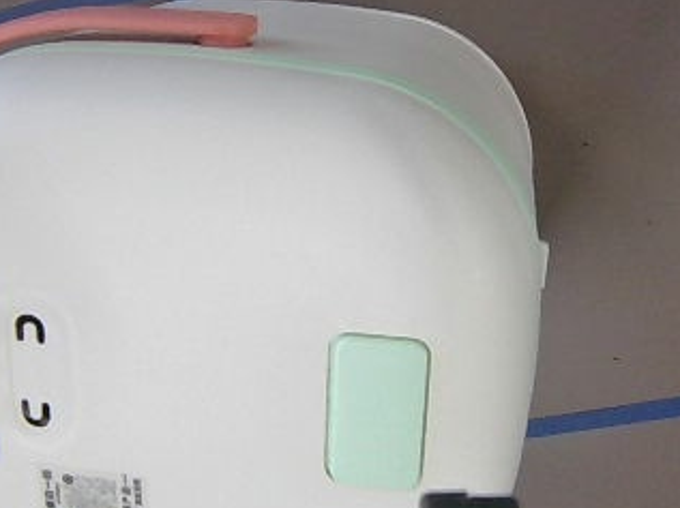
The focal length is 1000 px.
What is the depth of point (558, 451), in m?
0.47
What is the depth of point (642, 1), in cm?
39.4
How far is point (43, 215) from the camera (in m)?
0.25
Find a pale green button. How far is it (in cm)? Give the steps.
Position in the image: (378, 374)
Edge pixels: (328, 408), (423, 414)
Span in the image = √((423 − 328)² + (414 − 408)²) = 95 px
Real span ≈ 2.4 cm
Distance from the camera = focal length × real span ÷ span in the image = 1000 × 2.4 ÷ 95 = 25.3 cm
